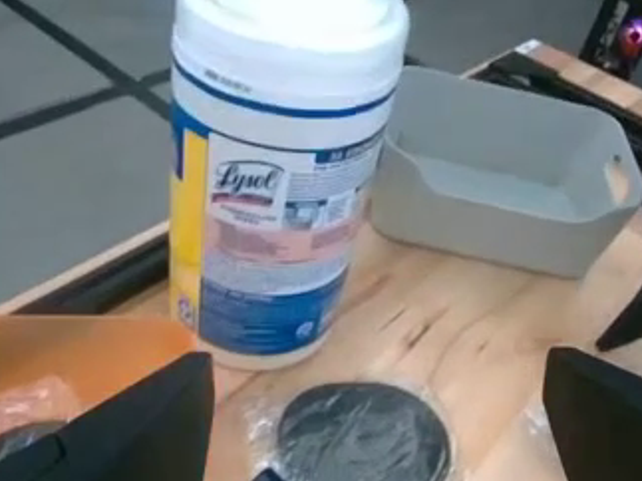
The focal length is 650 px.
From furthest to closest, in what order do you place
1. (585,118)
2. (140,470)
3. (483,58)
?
(483,58) > (585,118) > (140,470)

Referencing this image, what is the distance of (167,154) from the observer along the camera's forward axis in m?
1.99

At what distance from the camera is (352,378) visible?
396 mm

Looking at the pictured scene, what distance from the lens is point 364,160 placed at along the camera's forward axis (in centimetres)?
30.7

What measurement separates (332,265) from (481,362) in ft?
0.47

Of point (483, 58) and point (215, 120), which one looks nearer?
point (215, 120)

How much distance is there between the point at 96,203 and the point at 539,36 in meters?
2.28

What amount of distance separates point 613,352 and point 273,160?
0.30m

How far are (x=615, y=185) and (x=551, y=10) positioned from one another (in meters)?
3.23

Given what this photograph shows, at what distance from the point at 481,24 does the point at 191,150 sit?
305.0 centimetres

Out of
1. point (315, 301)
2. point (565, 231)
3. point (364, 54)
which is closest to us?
point (364, 54)

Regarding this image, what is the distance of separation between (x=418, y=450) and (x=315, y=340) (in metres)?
0.09

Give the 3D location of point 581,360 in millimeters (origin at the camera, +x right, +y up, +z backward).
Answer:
(41, -19, -99)

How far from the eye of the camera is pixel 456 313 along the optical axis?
0.45 meters

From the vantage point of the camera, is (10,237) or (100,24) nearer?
(10,237)

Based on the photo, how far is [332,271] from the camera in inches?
13.93

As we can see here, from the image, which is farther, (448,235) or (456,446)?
(448,235)

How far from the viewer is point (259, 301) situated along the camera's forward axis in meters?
0.34

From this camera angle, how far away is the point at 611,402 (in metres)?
0.09

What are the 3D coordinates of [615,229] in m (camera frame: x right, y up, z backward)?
(0.216, 0.008, -0.469)

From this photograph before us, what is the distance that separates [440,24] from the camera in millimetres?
2991

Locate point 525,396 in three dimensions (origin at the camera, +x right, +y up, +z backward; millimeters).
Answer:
(131, -100, -407)

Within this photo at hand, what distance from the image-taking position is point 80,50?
2376 millimetres
